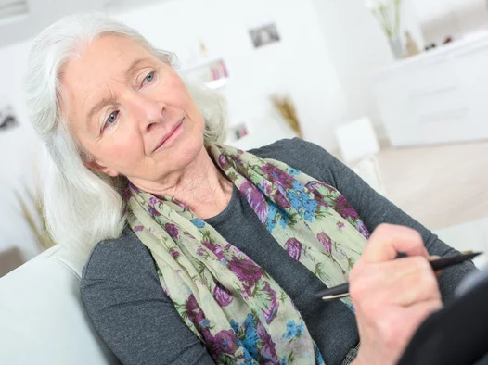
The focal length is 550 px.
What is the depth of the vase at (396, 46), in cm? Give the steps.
Edges: (393, 36), (400, 58)
Physical span ≈ 22.5 cm
Apparent span = √((400 - 393)² + (58 - 36)²) = 23 px
Distance from the camera = focal length × physical span / apparent span = 550 × 22.5 / 23 = 538.0 cm
